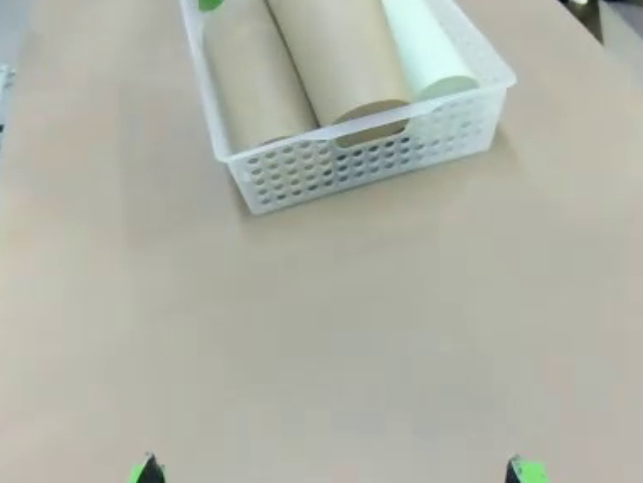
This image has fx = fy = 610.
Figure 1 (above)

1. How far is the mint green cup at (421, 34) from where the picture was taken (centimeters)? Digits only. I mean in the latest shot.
43.9
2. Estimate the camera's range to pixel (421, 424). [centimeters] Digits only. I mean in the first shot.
34.0
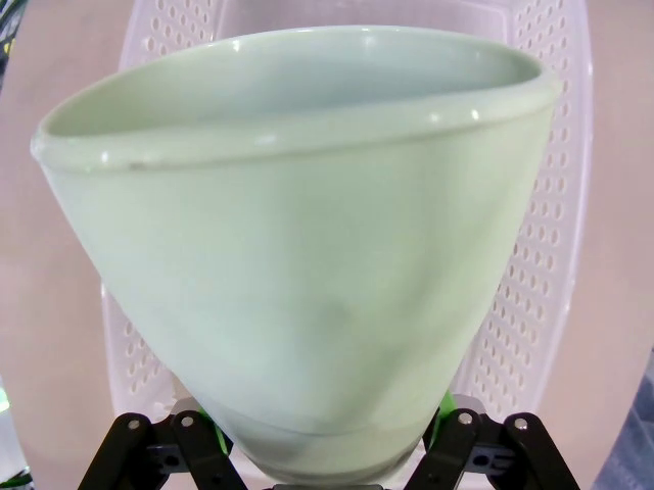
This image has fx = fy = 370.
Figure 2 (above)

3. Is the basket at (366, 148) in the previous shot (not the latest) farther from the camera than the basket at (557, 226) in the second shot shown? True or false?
True
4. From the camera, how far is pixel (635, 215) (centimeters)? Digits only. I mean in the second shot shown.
19.7
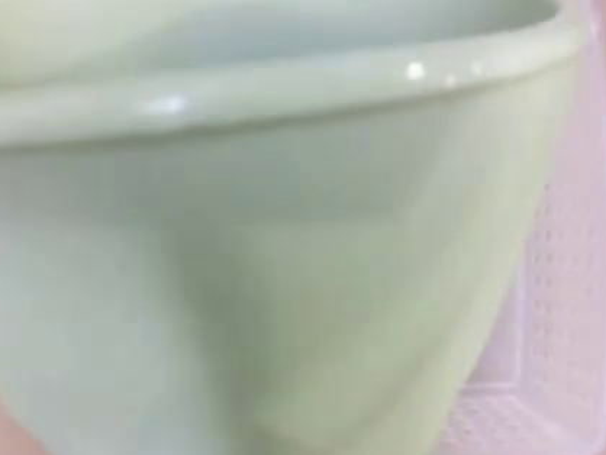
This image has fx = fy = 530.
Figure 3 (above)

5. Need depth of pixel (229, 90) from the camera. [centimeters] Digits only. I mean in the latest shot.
4.1
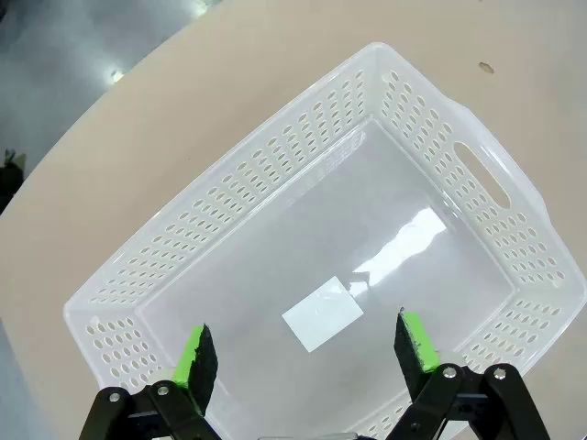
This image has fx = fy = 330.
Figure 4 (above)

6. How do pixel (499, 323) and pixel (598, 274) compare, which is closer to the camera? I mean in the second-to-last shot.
pixel (598, 274)
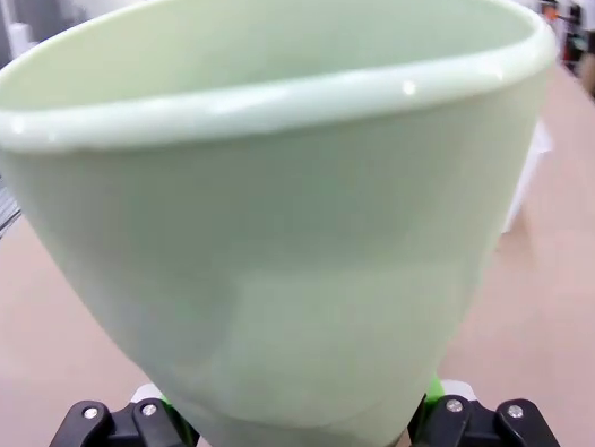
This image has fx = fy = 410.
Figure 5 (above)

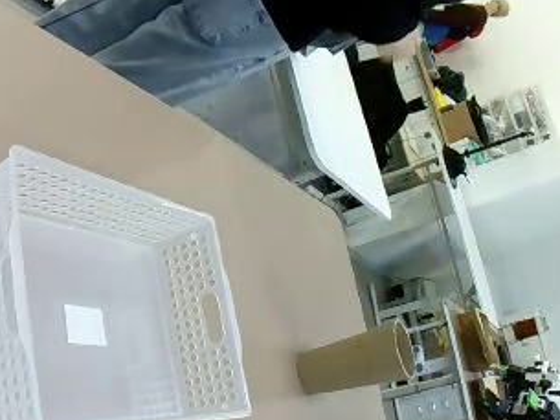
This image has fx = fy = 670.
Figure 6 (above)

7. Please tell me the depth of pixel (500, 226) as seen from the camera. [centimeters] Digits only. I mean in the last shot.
481.9
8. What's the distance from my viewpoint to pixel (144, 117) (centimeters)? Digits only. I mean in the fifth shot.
4.0
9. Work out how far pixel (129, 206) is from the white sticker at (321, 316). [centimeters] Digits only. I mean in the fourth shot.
19.3
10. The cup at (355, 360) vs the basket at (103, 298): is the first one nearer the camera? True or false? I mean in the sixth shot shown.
False
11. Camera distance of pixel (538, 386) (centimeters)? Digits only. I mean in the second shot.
14.1
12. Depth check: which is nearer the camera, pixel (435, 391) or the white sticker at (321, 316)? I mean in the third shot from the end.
pixel (435, 391)
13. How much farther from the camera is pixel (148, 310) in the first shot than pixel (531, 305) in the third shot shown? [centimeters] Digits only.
14.8
